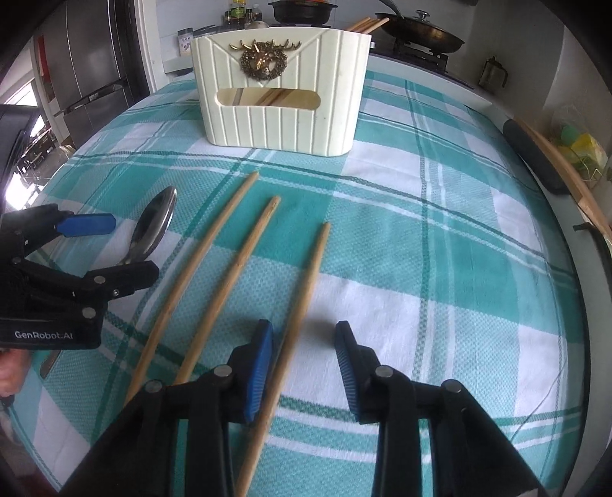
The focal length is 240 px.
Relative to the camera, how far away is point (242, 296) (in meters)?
0.13

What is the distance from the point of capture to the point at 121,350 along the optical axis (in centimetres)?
10.8

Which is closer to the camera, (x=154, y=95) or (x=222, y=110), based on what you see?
(x=222, y=110)

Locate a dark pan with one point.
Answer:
[420,34]

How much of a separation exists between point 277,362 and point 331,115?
189mm

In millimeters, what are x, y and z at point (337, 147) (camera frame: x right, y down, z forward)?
(34, -110, 200)

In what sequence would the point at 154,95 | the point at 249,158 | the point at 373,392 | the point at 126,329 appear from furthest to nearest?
the point at 154,95
the point at 249,158
the point at 126,329
the point at 373,392

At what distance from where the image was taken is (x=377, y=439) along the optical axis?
9.4 cm

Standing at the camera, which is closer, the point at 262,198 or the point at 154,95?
the point at 262,198

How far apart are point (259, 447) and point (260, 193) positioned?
6.77 inches

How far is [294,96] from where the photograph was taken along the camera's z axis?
0.531 feet

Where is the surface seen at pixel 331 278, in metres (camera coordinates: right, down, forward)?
(0.018, 0.008, 0.143)

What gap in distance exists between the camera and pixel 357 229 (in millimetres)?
163

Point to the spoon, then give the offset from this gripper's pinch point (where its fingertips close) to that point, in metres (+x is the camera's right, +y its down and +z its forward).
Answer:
[157,218], offset (-0.098, -0.068, 0.005)

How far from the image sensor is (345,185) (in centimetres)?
18.7

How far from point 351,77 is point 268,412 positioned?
23.3 centimetres

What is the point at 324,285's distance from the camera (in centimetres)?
14.0

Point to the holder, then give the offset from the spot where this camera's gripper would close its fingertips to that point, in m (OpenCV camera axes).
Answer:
(283, 107), offset (-0.018, -0.174, 0.042)

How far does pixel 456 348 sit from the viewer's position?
11.9 cm

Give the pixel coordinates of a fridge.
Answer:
(88, 77)

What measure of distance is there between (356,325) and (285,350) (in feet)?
0.14
